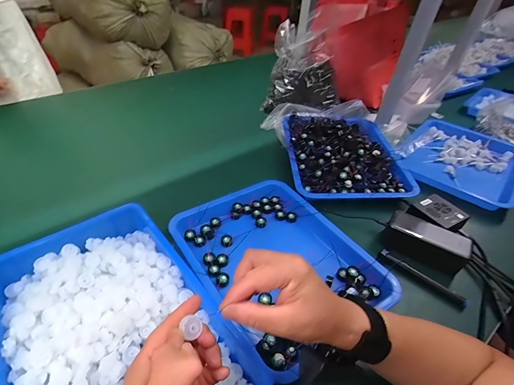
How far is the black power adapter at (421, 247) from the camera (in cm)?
50.9
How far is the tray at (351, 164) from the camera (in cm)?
69.2
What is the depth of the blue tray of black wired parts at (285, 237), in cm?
48.5
